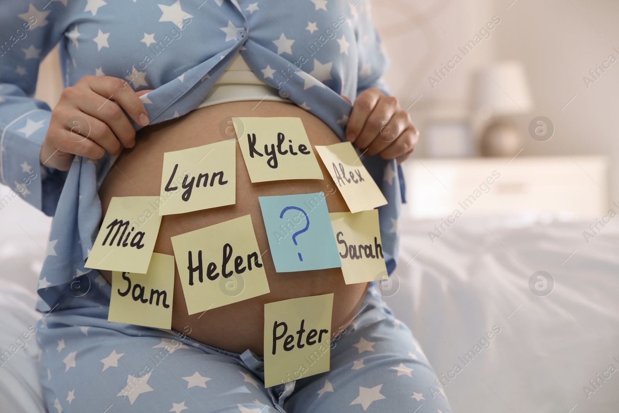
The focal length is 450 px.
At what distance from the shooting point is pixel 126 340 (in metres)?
0.55

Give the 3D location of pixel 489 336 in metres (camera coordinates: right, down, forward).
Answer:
(0.33, 0.24, 0.82)

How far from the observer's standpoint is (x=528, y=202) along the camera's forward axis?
8.37 ft

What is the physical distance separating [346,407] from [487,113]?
270 cm

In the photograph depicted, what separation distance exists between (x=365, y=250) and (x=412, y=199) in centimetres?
208

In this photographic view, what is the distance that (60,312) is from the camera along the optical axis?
0.63m

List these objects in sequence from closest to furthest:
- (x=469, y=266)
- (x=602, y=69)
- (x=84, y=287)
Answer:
(x=84, y=287)
(x=469, y=266)
(x=602, y=69)

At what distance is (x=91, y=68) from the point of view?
61cm

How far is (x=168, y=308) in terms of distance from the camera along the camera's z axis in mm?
542

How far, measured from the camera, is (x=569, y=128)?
8.96 ft

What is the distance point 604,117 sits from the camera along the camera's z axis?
102 inches

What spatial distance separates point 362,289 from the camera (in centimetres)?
65

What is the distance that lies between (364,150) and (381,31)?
2304 millimetres

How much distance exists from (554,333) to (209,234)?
647 mm

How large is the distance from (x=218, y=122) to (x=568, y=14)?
283 centimetres

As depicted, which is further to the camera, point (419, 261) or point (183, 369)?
point (419, 261)

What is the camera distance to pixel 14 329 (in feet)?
2.34

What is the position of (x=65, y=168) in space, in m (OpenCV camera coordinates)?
(-0.34, -0.05, 0.62)

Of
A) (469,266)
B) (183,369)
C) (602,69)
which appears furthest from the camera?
(602,69)

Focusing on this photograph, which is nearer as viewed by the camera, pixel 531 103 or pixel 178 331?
pixel 178 331

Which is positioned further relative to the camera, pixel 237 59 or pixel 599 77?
pixel 599 77

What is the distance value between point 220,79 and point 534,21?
2.76m

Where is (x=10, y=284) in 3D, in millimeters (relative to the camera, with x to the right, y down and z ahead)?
(-603, 157, 907)
